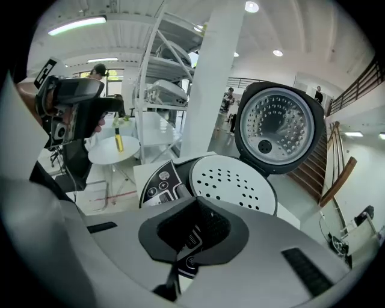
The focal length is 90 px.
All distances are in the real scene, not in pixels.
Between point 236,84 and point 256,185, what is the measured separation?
7.94 metres

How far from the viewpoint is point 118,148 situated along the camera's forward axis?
2.026ft

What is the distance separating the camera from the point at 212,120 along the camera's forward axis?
0.89m

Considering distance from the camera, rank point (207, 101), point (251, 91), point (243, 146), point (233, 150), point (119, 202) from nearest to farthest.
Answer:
point (251, 91) → point (243, 146) → point (207, 101) → point (119, 202) → point (233, 150)

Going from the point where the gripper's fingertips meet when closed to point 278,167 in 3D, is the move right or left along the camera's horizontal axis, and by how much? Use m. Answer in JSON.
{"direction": "right", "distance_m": 0.264}

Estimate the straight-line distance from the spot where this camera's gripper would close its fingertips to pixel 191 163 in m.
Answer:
0.16

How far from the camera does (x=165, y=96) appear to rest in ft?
2.52

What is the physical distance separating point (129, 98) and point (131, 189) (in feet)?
14.54

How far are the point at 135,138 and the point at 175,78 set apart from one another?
1.11m

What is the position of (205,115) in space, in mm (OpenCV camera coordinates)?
(83, -357, 826)

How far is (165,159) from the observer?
1.50 metres

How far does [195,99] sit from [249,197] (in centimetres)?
82.6

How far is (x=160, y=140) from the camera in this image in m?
1.06

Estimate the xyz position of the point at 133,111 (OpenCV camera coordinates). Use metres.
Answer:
(-1.847, -1.185, 2.169)

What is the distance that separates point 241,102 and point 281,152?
0.21 meters

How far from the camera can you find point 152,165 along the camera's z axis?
1.531 ft

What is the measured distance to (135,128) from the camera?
118.3 centimetres

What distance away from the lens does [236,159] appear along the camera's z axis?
0.31 meters

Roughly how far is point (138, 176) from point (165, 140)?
2.485 feet

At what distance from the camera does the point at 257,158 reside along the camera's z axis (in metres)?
0.28

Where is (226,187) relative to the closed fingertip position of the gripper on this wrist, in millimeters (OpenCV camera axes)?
(90, 43, 137)

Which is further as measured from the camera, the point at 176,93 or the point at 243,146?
the point at 176,93

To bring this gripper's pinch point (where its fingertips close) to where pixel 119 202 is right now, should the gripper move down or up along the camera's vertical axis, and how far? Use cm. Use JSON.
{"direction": "down", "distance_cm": 56.2}

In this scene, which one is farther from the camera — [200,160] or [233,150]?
[233,150]

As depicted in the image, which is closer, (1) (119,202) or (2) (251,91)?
(2) (251,91)

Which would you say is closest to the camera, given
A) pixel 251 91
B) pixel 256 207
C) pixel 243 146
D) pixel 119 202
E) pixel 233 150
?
pixel 256 207

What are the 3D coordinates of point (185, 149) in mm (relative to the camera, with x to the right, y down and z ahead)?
(-135, -36, 1037)
